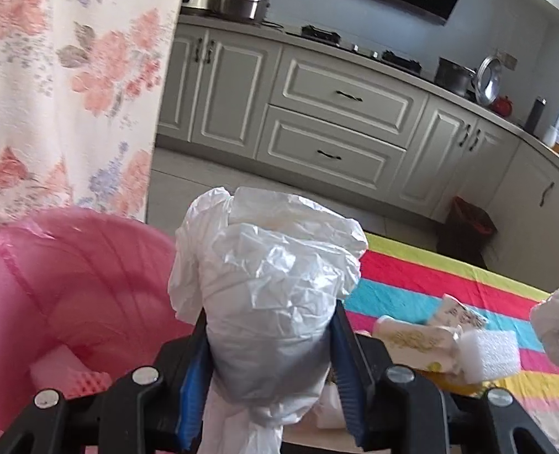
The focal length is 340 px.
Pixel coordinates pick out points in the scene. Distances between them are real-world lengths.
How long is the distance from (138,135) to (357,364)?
0.519m

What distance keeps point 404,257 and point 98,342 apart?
1.482ft

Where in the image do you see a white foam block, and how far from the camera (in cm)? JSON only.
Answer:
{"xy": [491, 354], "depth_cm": 27.2}

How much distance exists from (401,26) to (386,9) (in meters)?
0.139

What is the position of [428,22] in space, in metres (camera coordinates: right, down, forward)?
(0.910, -1.241, 1.657)

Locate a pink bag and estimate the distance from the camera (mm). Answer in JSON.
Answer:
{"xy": [54, 307], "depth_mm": 322}

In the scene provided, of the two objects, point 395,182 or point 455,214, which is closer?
point 455,214

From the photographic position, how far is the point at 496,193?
161.8 cm

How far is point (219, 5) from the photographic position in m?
1.584

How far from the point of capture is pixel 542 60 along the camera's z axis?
1.525m

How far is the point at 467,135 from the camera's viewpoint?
1.513m

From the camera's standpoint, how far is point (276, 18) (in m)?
1.836

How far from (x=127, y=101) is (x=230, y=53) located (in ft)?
4.194

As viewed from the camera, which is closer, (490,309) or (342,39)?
(490,309)

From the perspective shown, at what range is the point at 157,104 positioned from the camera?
0.529 m

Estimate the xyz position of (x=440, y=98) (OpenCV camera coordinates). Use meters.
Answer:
(0.788, -0.626, 1.450)

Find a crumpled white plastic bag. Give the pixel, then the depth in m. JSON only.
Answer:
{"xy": [264, 296], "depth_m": 0.093}

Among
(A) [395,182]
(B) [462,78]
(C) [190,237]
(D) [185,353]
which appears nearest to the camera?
(D) [185,353]

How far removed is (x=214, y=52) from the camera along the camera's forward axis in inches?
60.12

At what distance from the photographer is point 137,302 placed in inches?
13.85
